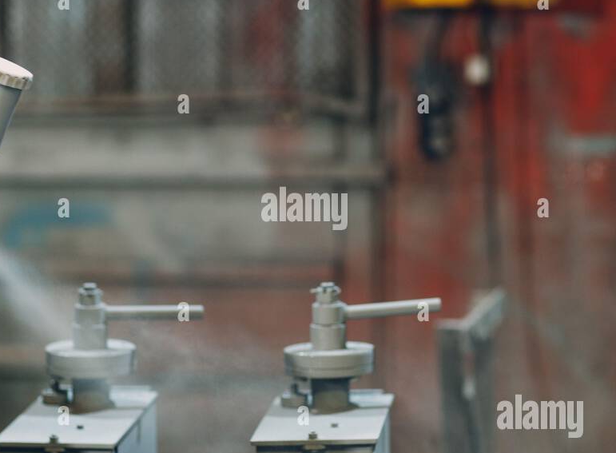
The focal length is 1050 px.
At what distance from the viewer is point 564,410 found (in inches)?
199

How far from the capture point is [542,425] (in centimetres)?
501

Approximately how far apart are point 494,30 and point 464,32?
0.14 metres

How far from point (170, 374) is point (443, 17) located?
7.01 ft

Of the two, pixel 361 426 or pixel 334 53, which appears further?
pixel 334 53

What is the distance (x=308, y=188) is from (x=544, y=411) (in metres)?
1.56

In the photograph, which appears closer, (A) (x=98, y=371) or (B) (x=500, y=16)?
(A) (x=98, y=371)

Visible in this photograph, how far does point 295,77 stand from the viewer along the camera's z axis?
16.4 ft

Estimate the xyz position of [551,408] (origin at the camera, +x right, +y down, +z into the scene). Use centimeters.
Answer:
(117, 88, 505)

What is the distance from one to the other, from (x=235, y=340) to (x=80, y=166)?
112cm

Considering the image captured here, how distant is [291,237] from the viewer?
16.4ft

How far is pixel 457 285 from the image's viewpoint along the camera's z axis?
495cm

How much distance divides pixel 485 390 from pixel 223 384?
203 centimetres

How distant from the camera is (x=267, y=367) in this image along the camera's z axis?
5054 mm

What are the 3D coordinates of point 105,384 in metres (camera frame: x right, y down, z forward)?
(-0.38, 0.30, 1.96)

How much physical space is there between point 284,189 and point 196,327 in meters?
0.78

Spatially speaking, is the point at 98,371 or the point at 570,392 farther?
the point at 570,392

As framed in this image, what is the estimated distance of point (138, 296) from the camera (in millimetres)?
5062

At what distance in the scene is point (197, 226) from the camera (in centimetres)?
503

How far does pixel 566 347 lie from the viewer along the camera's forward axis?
490 centimetres

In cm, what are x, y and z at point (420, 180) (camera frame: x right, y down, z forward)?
(53, -21, 493)
